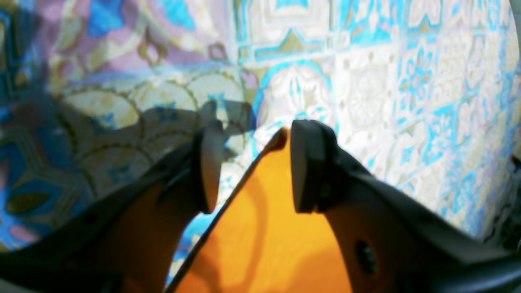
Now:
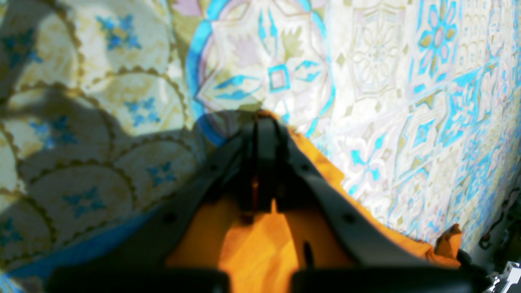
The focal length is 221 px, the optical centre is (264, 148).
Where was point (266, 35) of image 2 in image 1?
[294, 93]
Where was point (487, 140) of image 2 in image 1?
[468, 160]
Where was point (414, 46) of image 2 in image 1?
[395, 91]
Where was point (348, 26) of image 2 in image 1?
[347, 83]
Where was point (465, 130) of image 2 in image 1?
[445, 151]
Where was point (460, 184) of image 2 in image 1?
[445, 199]
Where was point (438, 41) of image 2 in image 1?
[415, 85]
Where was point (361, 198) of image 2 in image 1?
hidden
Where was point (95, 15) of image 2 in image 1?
[206, 92]
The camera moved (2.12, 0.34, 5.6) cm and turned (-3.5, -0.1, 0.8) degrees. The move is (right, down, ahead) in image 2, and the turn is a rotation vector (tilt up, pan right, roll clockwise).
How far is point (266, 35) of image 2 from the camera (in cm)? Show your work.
Same point in image 1: (294, 93)
Lens distortion: small
Corrected for the turn = (294, 93) rotated by (3.5, 0.1, -0.8) degrees = (294, 78)
Shift in y = 78 - 35 = 43 px
Pixels from centre = 78 - 148 = -70 px
Depth = (focal length * move down - pixels from centre * move ahead) / shift = (221 * 0.34 - (-70) * 5.6) / 43 = (75.14 - (-392)) / 43 = 467.14 / 43 = 10.9 cm
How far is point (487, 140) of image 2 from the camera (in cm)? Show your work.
Same point in image 1: (468, 160)
Lens distortion: small
Corrected for the turn = (468, 160) rotated by (3.5, 0.1, -0.8) degrees = (469, 144)
Shift in x = 469 - 487 = -18 px
Pixels from centre = 469 - 264 = 205 px
Depth = (focal length * move right - pixels from centre * move ahead) / shift = (221 * 2.12 - 205 * 5.6) / (-18) = (468.52 - 1148) / (-18) = -679.48 / (-18) = 37.7 cm
